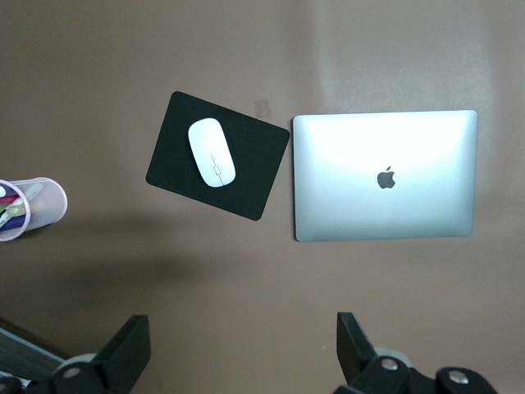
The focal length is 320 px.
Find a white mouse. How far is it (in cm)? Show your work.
Pixel: (208, 144)
Endpoints: (200, 120), (222, 186)
Apparent size = √((222 − 200)² + (186 − 120)²) = 70 px
Actual size ≈ 11.2 cm
Depth = focal length × actual size / apparent size = 320 × 11.2 / 70 = 51.2 cm
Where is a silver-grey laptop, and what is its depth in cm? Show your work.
Pixel: (378, 176)
Endpoints: (294, 178), (474, 173)
Apparent size = √((474 − 294)² + (178 − 173)²) = 180 px
Actual size ≈ 30.1 cm
Depth = focal length × actual size / apparent size = 320 × 30.1 / 180 = 53.5 cm
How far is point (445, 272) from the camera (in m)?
0.554
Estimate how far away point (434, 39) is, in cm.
50.5
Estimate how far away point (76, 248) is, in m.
0.552
